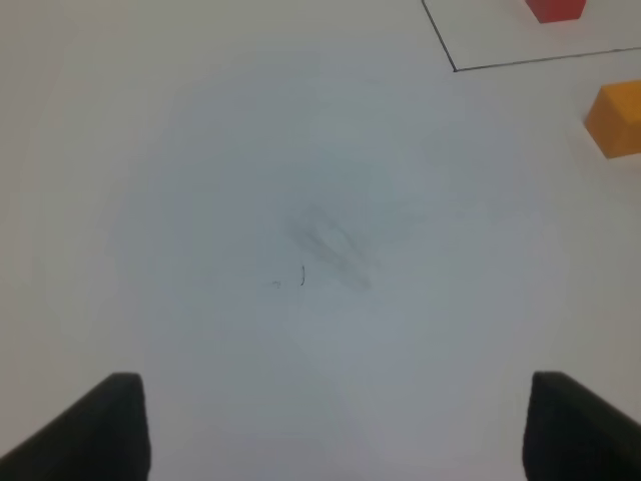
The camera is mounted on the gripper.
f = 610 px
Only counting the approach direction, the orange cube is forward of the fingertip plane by 34 cm.
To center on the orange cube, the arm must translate right.
